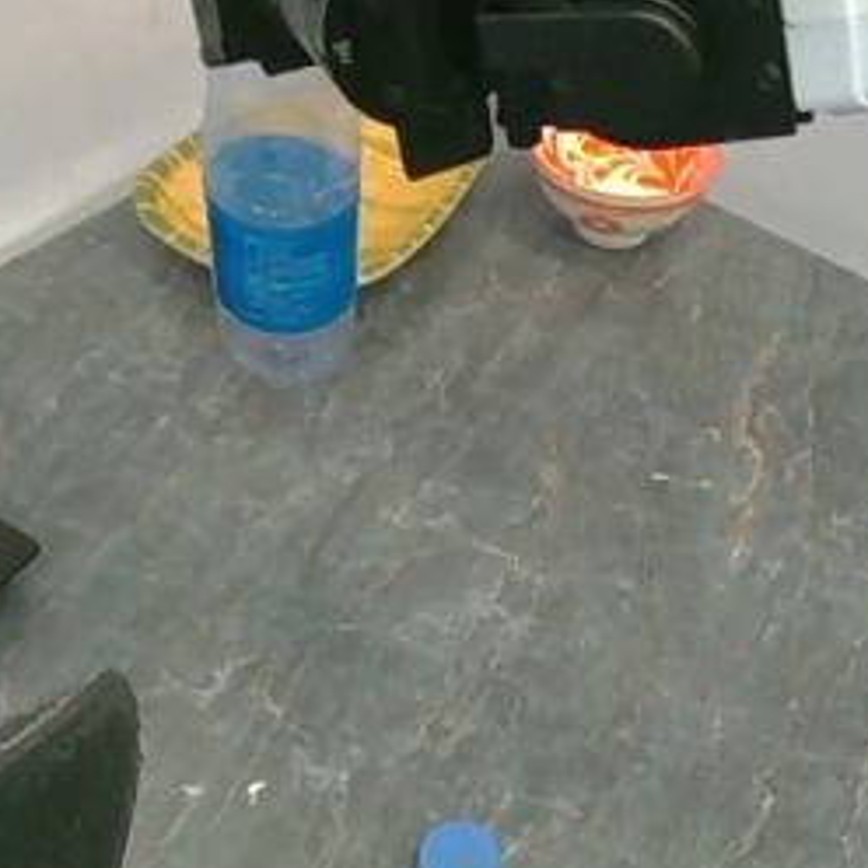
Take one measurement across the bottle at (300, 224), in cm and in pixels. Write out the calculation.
Physical size ≈ 6.2 cm
Edges: (211, 224), (358, 224)
Apparent size = 358 - 211 = 147 px
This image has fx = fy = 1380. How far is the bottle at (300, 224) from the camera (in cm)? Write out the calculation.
Depth = focal length * physical size / apparent size = 1380 * 6.2 / 147 = 58.2 cm
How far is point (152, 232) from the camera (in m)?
0.76
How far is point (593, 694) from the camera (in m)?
0.62
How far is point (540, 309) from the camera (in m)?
0.80
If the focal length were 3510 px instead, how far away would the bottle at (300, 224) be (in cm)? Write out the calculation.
Depth = focal length * physical size / apparent size = 3510 * 6.2 / 147 = 148.0 cm
